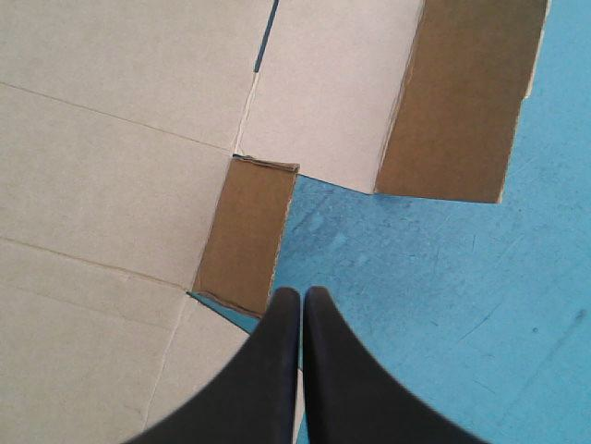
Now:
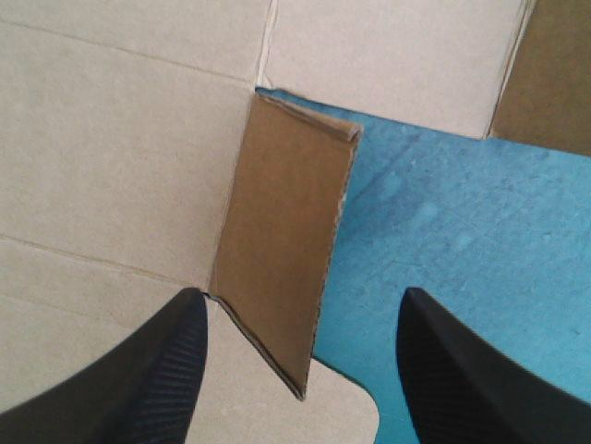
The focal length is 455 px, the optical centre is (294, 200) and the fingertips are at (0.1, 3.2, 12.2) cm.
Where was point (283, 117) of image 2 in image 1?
[253, 167]
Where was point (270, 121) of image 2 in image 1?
[244, 171]
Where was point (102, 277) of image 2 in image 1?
[115, 281]
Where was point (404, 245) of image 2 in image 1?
[325, 262]
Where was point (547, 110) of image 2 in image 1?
[402, 174]
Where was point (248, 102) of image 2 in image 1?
[228, 163]
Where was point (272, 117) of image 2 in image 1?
[246, 169]
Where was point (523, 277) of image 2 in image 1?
[399, 284]
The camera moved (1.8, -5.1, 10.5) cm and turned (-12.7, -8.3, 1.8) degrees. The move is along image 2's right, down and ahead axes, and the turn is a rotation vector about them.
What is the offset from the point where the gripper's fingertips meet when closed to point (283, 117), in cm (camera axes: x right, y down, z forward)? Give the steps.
Match in image 1: (253, 167)
Lens distortion: small
With the camera's turn undone = (253, 167) rotated by (12.7, 8.3, -1.8) degrees = (316, 63)
Parallax in y = 63 - 117 = -54 px
Pixels from centre = 63 - 200 = -137 px
Depth = (focal length * move down - pixels from centre * move ahead) / parallax = (455 * (-5.1) - (-137) * 10.5) / (-54) = (-2320.5 - (-1438.5)) / (-54) = -882 / (-54) = 16.3 cm
Right of the camera = (x - centre x) * depth / focal length = (283 - 294) * 16.3 / 455 = -0.4 cm
Down from the camera = (y - centre y) * depth / focal length = (117 - 200) * 16.3 / 455 = -3.0 cm
From the fingertips = (right, down, depth) - fingertips = (-0.4, -3.0, 16.3) - (0.1, 3.2, 12.2) = (-0.5, -6.2, 4.1) cm
Between the fingers? no
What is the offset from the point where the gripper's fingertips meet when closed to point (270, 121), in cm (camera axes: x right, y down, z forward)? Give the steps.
Match in image 1: (244, 171)
Lens distortion: small
With the camera's turn undone = (244, 171) rotated by (12.7, 8.3, -1.8) degrees = (307, 67)
Parallax in y = 67 - 121 = -54 px
Pixels from centre = 67 - 200 = -133 px
Depth = (focal length * move down - pixels from centre * move ahead) / parallax = (455 * (-5.1) - (-133) * 10.5) / (-54) = (-2320.5 - (-1396.5)) / (-54) = -924 / (-54) = 17.1 cm
Right of the camera = (x - centre x) * depth / focal length = (270 - 294) * 17.1 / 455 = -0.9 cm
Down from the camera = (y - centre y) * depth / focal length = (121 - 200) * 17.1 / 455 = -3.0 cm
From the fingertips = (right, down, depth) - fingertips = (-0.9, -3.0, 17.1) - (0.1, 3.2, 12.2) = (-1.0, -6.2, 4.9) cm
Between the fingers? no
